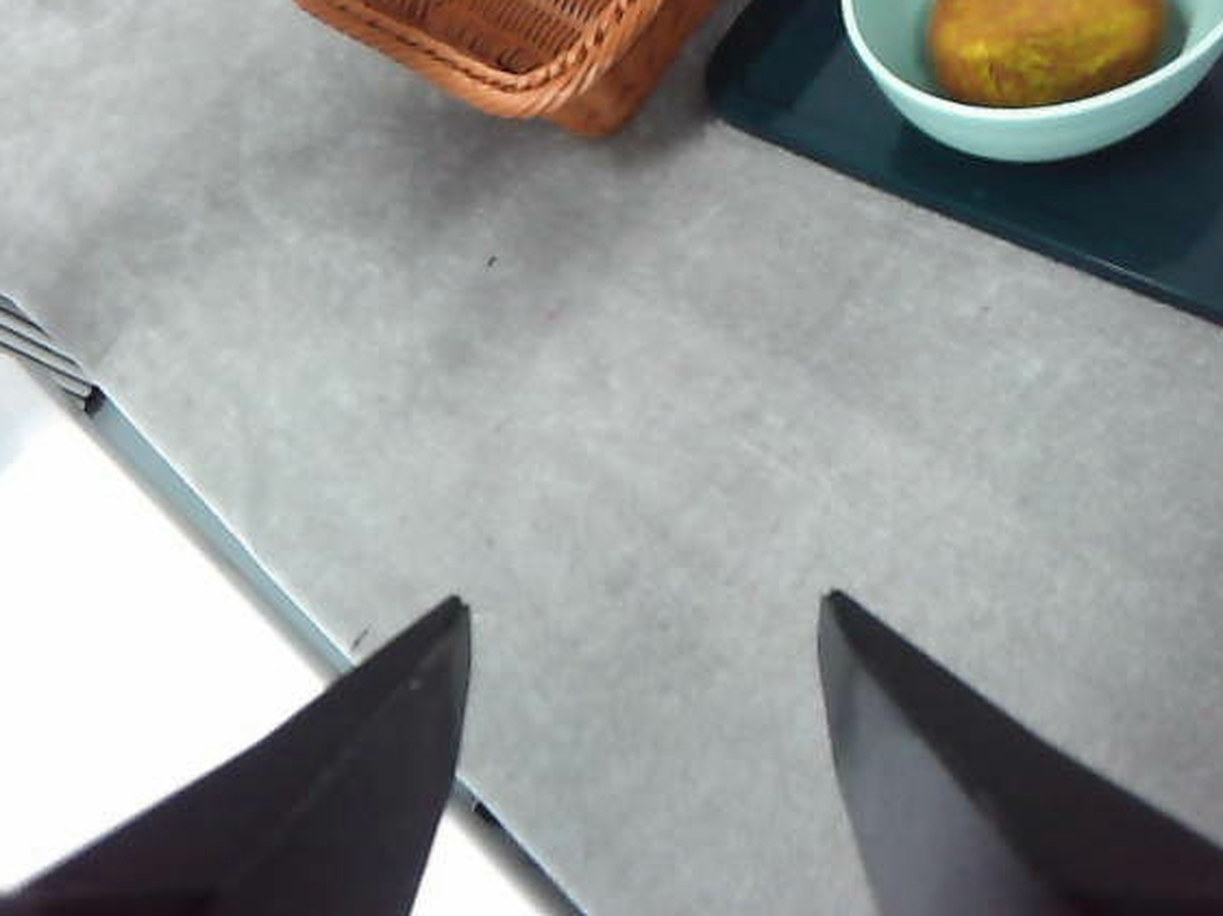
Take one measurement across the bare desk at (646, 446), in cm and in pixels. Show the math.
Physical span ≈ 24.8 cm
Edge pixels: (477, 777), (795, 157)
Span in the image = √((795 − 477)² + (777 − 157)²) = 697 px
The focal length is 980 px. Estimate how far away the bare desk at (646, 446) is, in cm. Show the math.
Distance from the camera = focal length × physical span / span in the image = 980 × 24.8 / 697 = 34.9 cm
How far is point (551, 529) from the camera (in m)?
0.348
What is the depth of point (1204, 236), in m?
0.301
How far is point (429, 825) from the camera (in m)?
0.106
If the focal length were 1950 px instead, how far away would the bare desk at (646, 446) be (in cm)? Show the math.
Distance from the camera = focal length × physical span / span in the image = 1950 × 24.8 / 697 = 69.4 cm
